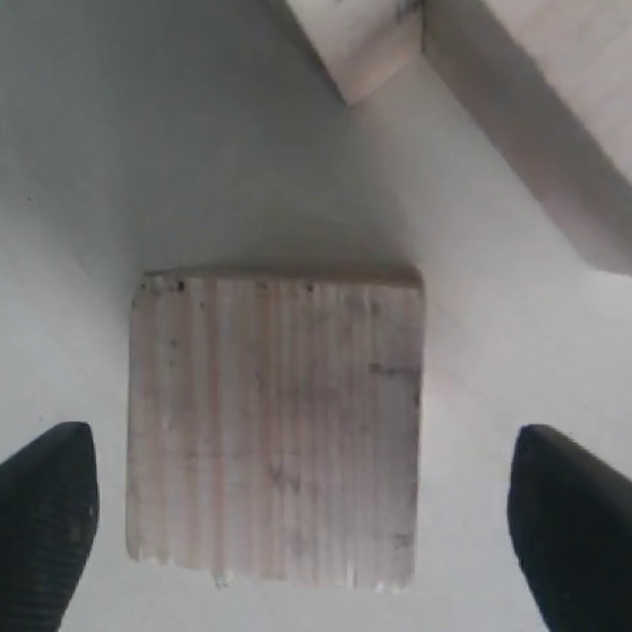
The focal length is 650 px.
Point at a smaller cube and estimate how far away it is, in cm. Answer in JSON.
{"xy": [358, 40], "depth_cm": 10.7}
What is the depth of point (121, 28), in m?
0.157
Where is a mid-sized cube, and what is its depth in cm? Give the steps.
Pixel: (275, 428)
Edges: (128, 418), (419, 428)
Apparent size = √((419 - 128)² + (428 - 418)²) = 291 px
Physical size ≈ 4.8 cm
Distance from the camera = focal length × physical size / apparent size = 650 × 4.8 / 291 = 10.7 cm
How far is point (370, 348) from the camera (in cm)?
10.2
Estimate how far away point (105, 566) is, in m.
0.169
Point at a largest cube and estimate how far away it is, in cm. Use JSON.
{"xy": [594, 117], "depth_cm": 8.3}
